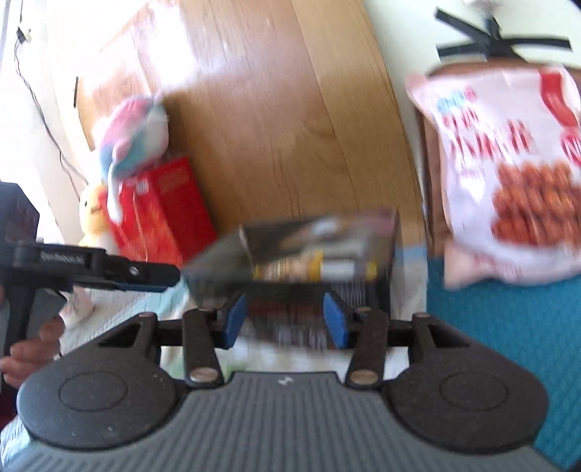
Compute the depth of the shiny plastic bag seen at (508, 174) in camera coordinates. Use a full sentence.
The estimated depth of the shiny plastic bag seen at (508, 174) from the camera is 17.9 centimeters.
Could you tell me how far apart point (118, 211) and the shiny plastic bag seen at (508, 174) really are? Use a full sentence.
The 3D distance between point (118, 211) and the shiny plastic bag seen at (508, 174) comes to 51.4 centimeters.
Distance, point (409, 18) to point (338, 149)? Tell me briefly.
From point (409, 18) to point (338, 149) it is 21.7 centimeters.
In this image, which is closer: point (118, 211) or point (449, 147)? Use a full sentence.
Measured from the camera, the closer of point (118, 211) and point (449, 147) is point (449, 147).
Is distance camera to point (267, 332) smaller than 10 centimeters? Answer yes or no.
No.
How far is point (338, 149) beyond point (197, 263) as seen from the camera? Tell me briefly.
The extra depth of point (338, 149) over point (197, 263) is 7.5 centimeters.
